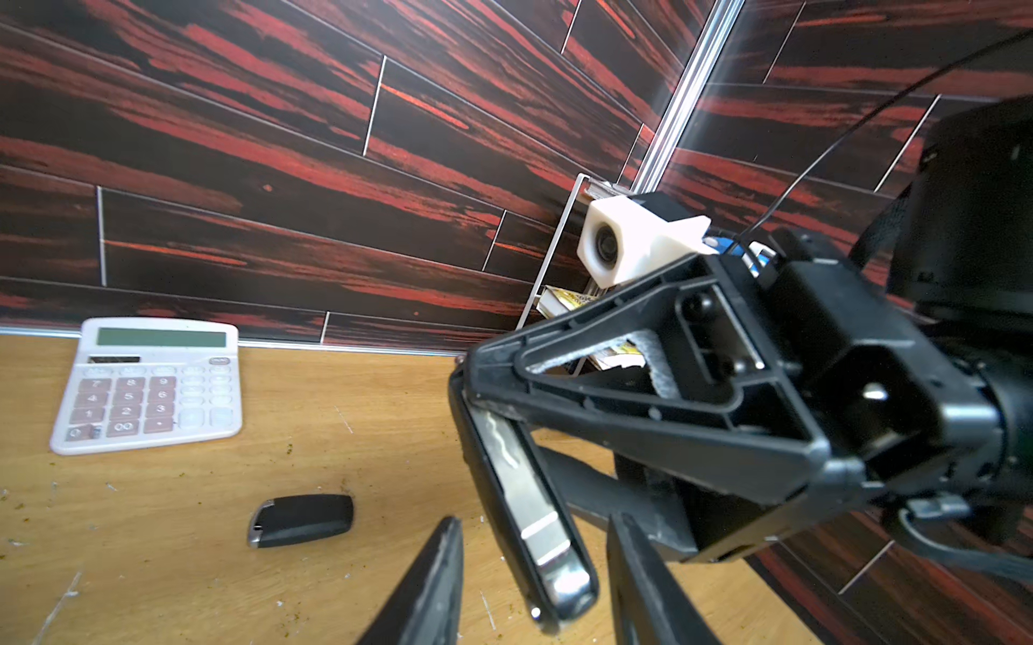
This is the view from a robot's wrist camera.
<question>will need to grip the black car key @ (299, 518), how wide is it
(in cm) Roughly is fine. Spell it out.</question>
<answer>Four centimetres.</answer>
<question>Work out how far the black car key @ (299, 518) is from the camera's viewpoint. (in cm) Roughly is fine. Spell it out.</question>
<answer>Thirty-one centimetres.</answer>
